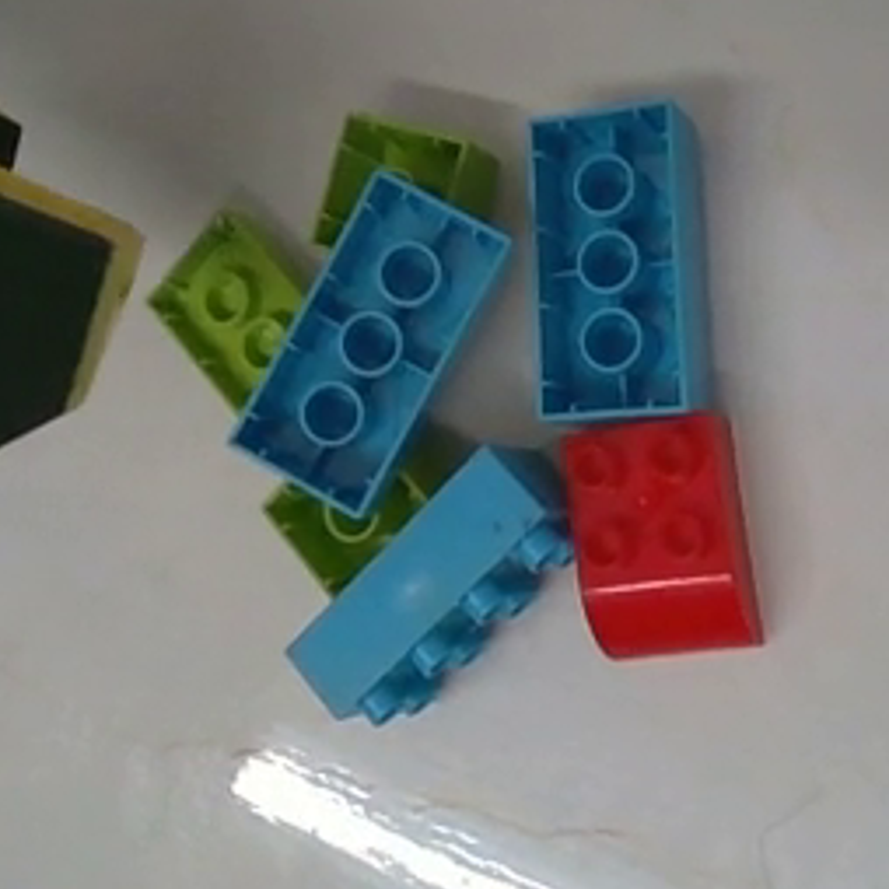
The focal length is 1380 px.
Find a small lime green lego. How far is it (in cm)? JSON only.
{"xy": [232, 295], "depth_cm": 33.2}
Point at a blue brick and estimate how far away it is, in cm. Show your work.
Position in the image: (614, 173)
Endpoints: (616, 111), (627, 419)
Apparent span = √((627 - 616)² + (419 - 111)²) = 308 px
Actual span ≈ 6.3 cm
Depth = focal length × actual span / apparent span = 1380 × 6.3 / 308 = 28.2 cm
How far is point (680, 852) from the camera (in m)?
0.28
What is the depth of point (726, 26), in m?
0.30
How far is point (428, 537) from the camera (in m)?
0.28
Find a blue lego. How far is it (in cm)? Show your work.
Position in the image: (456, 575)
Endpoints: (328, 710), (554, 475)
Apparent span = √((554 - 328)² + (710 - 475)²) = 326 px
Actual span ≈ 6.8 cm
Depth = focal length × actual span / apparent span = 1380 × 6.8 / 326 = 28.8 cm
